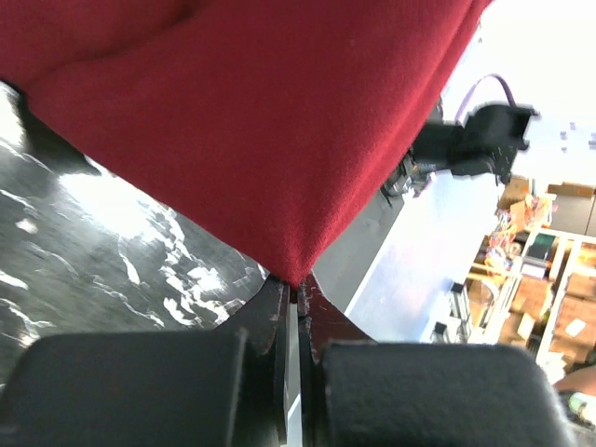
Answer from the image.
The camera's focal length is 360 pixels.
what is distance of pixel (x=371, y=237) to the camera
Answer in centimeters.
Maybe 50.6 cm.
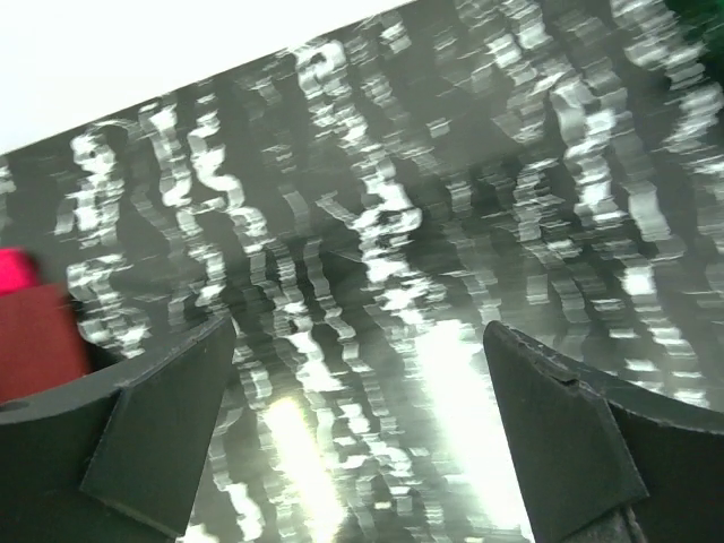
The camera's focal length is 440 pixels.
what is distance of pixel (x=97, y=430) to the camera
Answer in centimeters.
Maybe 7.6 cm.
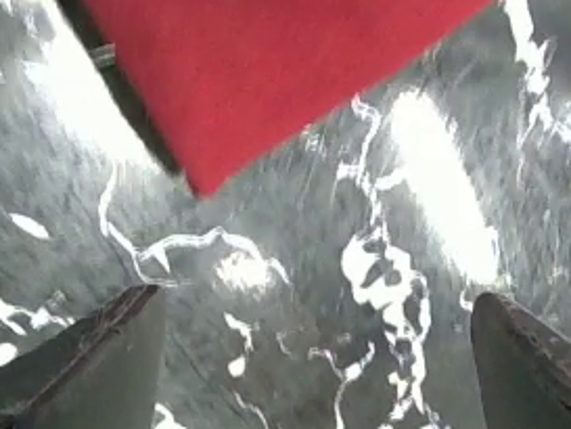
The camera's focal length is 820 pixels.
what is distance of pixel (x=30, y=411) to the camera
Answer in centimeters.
Maybe 8.7 cm.
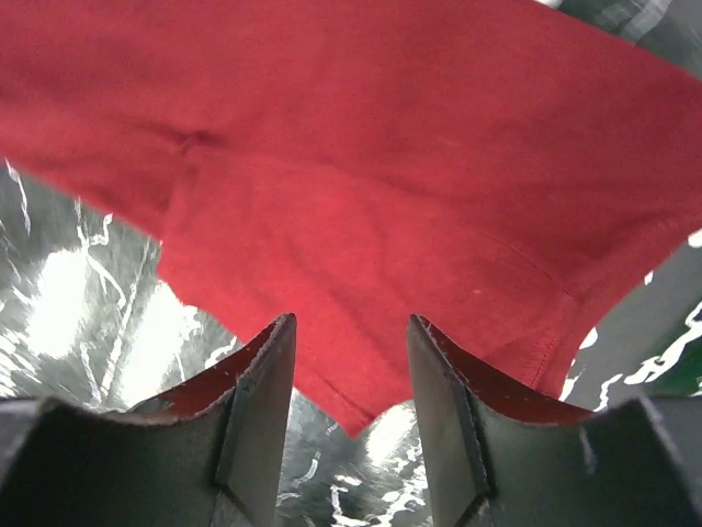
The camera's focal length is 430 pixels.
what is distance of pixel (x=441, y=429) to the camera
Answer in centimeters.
Maybe 9.4 cm.
